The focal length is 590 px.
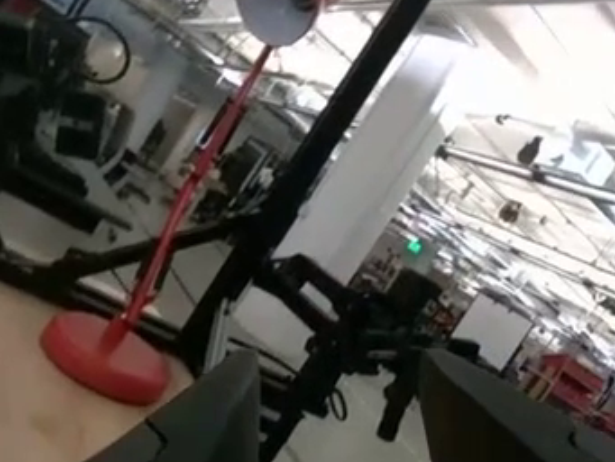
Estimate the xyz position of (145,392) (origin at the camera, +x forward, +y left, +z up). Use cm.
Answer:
(55.7, 15.9, -15.8)

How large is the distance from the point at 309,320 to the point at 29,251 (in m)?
0.414

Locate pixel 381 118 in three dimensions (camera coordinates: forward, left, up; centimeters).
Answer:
(421.2, -51.7, 79.1)

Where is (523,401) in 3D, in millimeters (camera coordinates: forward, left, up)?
(81, -30, -24)

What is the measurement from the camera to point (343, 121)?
786 millimetres

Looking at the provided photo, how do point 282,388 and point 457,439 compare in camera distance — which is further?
point 282,388

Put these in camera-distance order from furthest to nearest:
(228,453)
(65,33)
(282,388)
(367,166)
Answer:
(367,166)
(282,388)
(65,33)
(228,453)

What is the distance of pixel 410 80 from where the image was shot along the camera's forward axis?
4227 mm

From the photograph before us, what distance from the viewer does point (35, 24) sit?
1.733ft

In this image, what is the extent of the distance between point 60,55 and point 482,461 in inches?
22.66

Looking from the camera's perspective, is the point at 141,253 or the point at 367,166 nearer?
the point at 141,253

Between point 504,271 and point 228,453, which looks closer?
point 228,453

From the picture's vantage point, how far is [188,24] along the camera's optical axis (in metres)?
4.429

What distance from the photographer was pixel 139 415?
0.535m

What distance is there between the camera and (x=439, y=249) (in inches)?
189.03

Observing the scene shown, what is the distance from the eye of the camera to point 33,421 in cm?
42.6

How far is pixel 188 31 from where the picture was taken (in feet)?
14.547

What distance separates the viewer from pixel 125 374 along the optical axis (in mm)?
540

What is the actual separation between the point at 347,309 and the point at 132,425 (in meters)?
0.459

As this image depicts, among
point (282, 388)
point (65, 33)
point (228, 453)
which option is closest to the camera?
point (228, 453)

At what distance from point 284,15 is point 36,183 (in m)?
0.487

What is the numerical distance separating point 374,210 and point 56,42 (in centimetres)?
367.9

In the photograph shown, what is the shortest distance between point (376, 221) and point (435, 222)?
2.843 ft
